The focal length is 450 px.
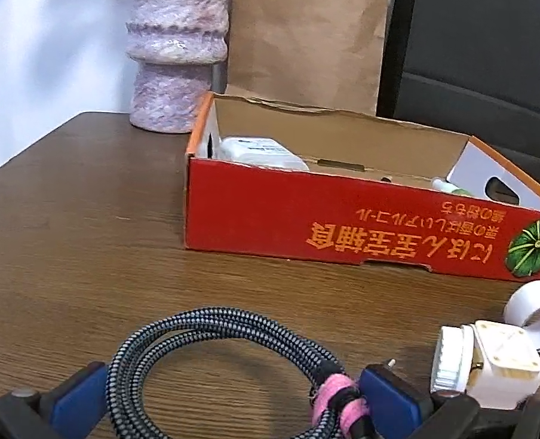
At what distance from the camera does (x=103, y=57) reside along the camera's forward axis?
0.63 metres

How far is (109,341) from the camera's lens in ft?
0.74

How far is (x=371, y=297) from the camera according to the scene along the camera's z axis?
0.984 feet

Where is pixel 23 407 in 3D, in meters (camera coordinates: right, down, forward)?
(-0.053, 0.040, 0.080)

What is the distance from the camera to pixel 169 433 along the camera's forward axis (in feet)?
0.59

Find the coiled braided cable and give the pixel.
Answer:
[222,398]

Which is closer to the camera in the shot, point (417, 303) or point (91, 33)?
point (417, 303)

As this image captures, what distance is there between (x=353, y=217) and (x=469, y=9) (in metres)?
0.37

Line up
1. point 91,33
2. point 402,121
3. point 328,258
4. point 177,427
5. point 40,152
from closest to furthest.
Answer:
point 177,427, point 328,258, point 40,152, point 402,121, point 91,33

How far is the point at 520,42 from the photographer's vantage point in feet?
1.61

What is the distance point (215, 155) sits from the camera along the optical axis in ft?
1.44

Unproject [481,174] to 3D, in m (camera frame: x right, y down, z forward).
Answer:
(0.249, -0.057, 0.483)

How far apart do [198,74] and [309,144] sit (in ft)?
0.56

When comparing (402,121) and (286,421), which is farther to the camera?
(402,121)

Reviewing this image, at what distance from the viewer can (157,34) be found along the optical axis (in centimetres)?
49.3

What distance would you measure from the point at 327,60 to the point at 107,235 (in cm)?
37.9

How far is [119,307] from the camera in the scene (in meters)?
0.25

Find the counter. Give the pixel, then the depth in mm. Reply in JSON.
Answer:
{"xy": [0, 249], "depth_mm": 282}

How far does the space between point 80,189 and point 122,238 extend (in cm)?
10.0
